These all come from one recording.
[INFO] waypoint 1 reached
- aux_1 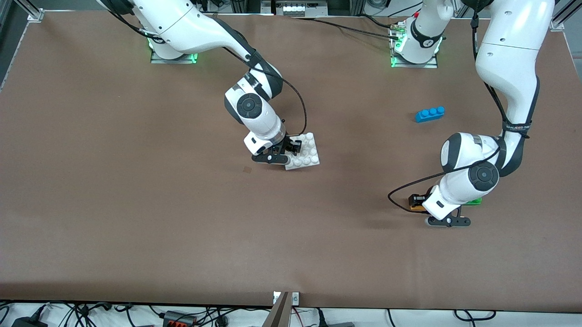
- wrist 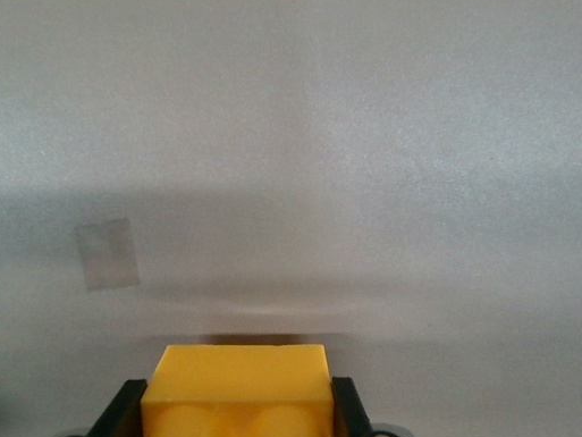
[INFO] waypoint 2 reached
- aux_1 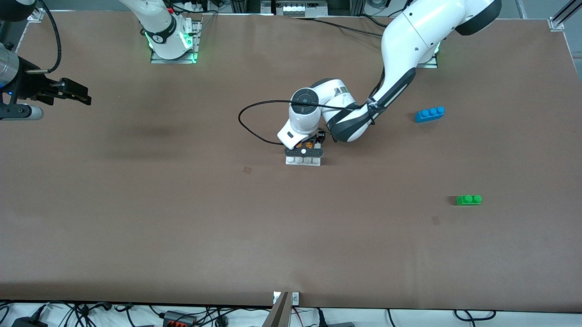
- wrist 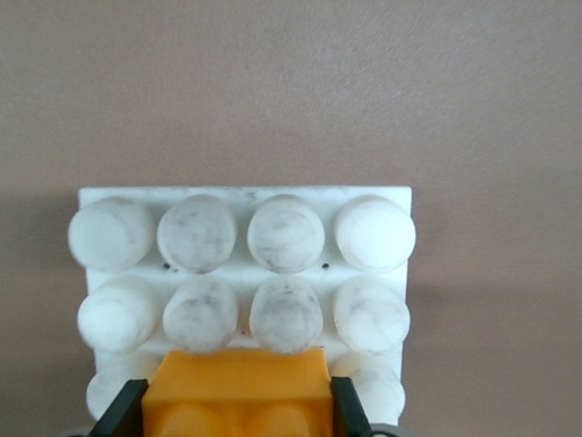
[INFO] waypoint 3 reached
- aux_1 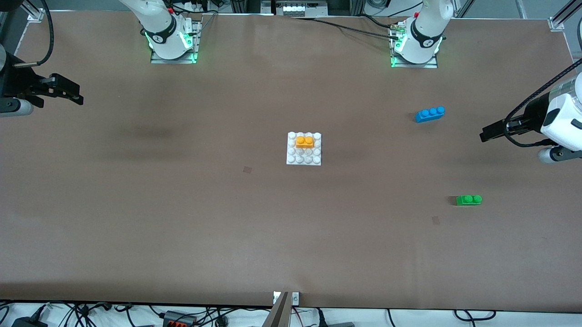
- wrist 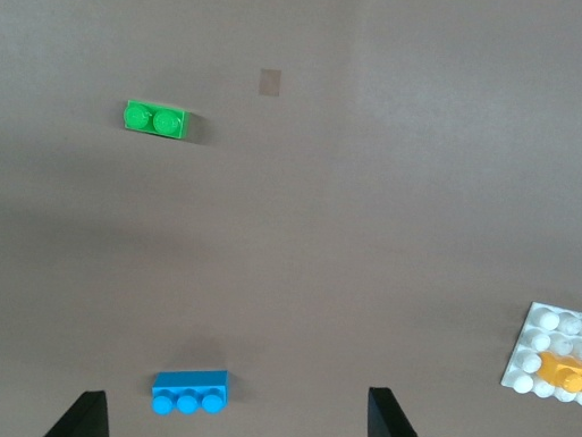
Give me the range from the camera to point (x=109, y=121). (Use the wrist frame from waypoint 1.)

approx. 18.0 centimeters

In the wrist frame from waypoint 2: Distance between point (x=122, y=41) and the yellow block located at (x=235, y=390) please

approx. 13.1 centimeters

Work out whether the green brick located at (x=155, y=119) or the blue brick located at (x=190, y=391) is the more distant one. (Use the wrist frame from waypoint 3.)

the blue brick

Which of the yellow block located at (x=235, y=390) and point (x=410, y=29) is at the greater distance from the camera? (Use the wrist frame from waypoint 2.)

point (x=410, y=29)

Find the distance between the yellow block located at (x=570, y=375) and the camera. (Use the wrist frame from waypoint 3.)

approx. 57.9 centimeters

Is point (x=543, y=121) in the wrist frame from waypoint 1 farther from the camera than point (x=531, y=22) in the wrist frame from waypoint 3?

no

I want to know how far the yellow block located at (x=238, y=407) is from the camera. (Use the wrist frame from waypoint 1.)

approx. 13.5 centimeters

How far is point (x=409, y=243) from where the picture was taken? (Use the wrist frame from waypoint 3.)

approx. 57.2 centimeters

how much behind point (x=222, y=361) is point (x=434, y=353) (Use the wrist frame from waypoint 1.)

approx. 3.9 centimeters

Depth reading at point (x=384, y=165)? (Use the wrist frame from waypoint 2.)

approx. 17.4 centimeters

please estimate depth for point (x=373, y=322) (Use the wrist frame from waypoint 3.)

approx. 59.3 centimeters

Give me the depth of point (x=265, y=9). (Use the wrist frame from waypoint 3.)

approx. 49.9 centimeters

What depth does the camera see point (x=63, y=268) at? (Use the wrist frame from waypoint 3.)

approx. 54.9 centimeters

